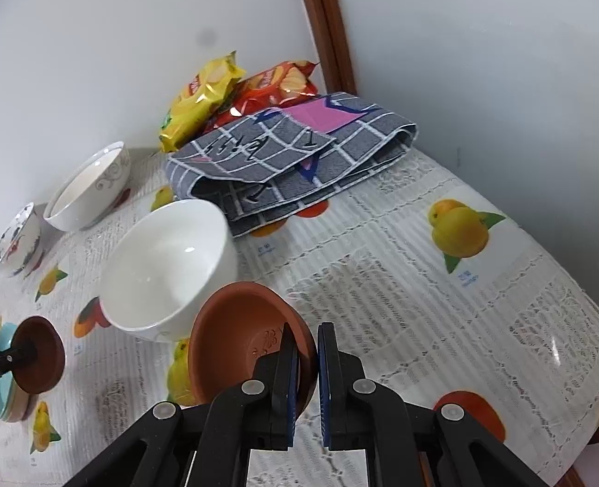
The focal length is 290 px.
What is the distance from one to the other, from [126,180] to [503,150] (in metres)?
0.570

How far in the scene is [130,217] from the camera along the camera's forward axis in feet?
1.163

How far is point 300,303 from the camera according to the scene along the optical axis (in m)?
0.211

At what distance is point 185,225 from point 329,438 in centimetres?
21.8

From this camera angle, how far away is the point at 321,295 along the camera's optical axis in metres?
0.210

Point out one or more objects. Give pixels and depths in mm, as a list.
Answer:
- white bowl (168, 277): 250 mm
- terracotta saucer (238, 337): 126 mm
- folded checked cloth (293, 161): 278 mm

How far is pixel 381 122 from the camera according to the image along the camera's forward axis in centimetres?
26.8

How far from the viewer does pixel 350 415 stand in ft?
0.221

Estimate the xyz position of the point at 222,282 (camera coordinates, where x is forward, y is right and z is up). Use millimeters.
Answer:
(182, -51, -25)

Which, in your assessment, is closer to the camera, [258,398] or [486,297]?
[258,398]

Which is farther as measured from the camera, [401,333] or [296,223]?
[296,223]

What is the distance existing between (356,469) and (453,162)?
0.449 metres

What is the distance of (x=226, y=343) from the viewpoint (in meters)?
0.124

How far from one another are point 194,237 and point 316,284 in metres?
0.113

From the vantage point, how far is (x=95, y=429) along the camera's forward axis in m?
0.167

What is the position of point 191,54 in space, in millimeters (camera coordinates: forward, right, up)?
(435, -210, 367)

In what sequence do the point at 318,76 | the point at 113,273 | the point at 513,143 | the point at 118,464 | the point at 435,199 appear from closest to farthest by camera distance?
the point at 118,464, the point at 113,273, the point at 435,199, the point at 513,143, the point at 318,76

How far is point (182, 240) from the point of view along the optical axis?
9.59 inches
